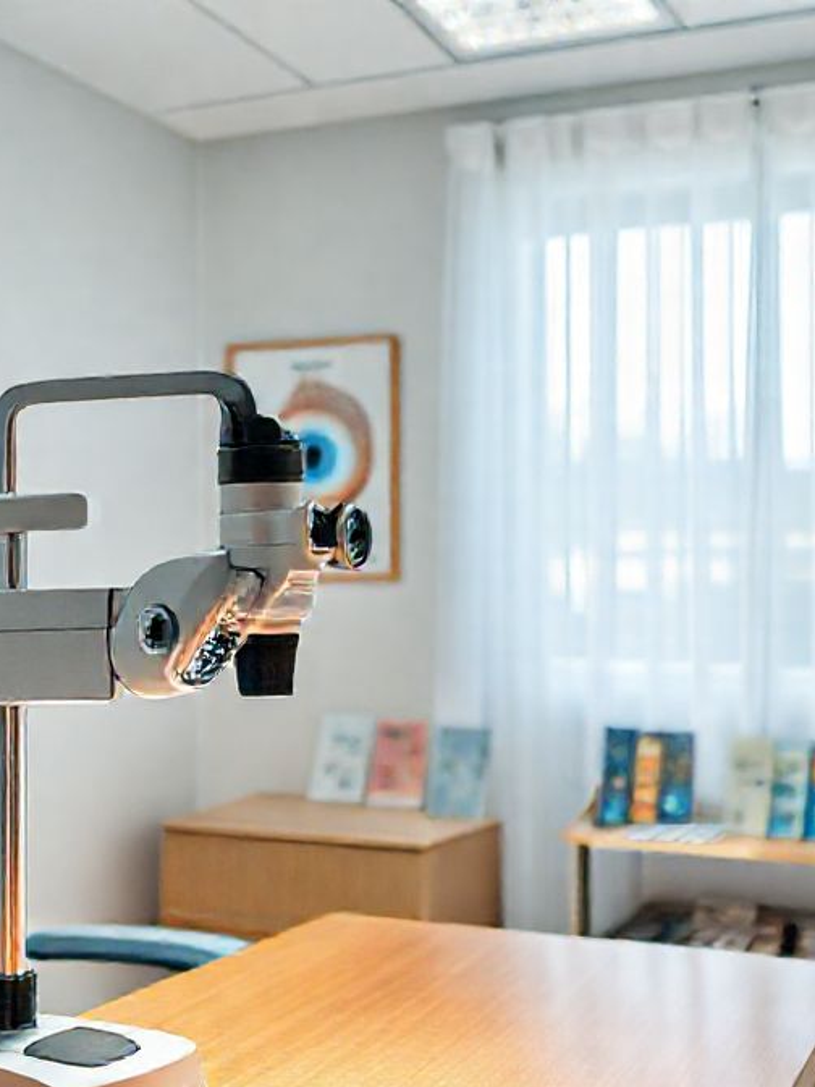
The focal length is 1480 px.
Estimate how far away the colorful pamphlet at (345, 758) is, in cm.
435.2
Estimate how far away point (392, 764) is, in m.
4.273
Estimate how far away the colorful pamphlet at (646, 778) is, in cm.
388.1
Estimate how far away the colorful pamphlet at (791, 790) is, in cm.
373.0
